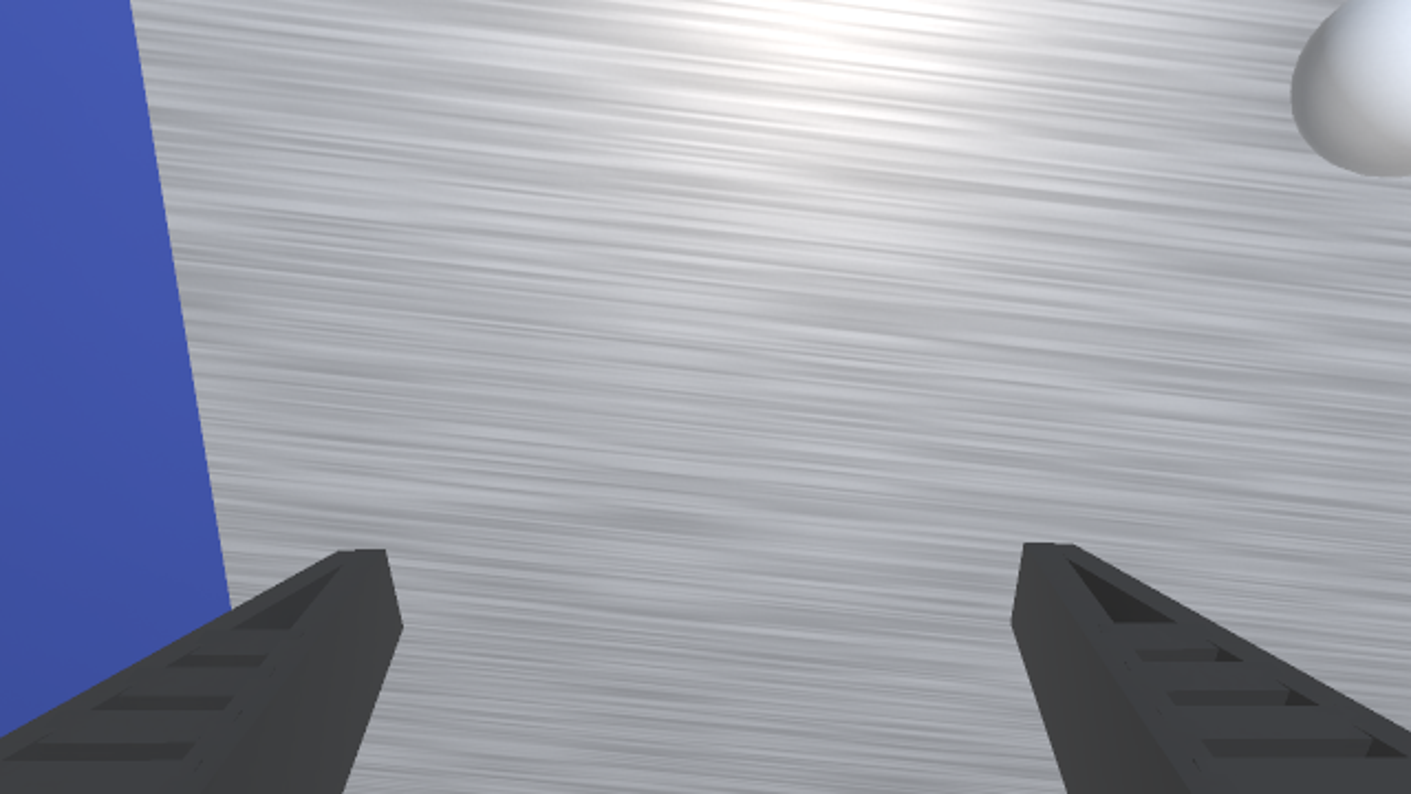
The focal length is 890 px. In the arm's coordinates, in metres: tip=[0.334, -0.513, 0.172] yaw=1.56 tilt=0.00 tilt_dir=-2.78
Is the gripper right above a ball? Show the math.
Ball: at (1359, 89)
Spot straight below the gripper: (713, 285)
Gap right in the picture ~ 0.093 m
Gap up in the picture ~ 0.036 m
Picture right, in the arm's axes = (cos(yaw), sin(yaw)) = (cos(1.56), sin(1.56)) = (0.011, 1.000)
Picture up, in the arm's axes = (-sin(yaw), cos(yaw)) = (-1.000, 0.011)
Move = gap right * picture right + gap up * picture up = 0.093 * (0.011, 1.000) + 0.036 * (-1.000, 0.011) = (-0.035, 0.093) m
New position = tip + move = (0.334, -0.513) + (-0.035, 0.093) = (0.299, -0.420) m
Distance to move = sqrt((-0.035)**2 + 0.093**2) = 0.099 m
Lined up (within 0.02 m)? 0.099 >= 0.02, so no
